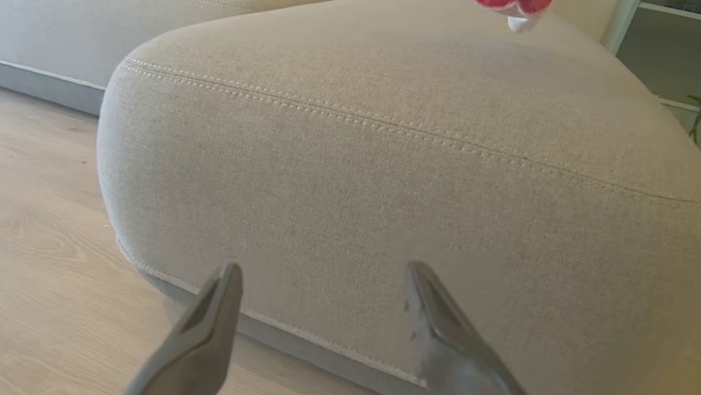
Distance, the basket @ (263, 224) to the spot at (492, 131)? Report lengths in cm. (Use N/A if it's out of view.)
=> N/A
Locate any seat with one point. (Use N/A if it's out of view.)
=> (387, 145)
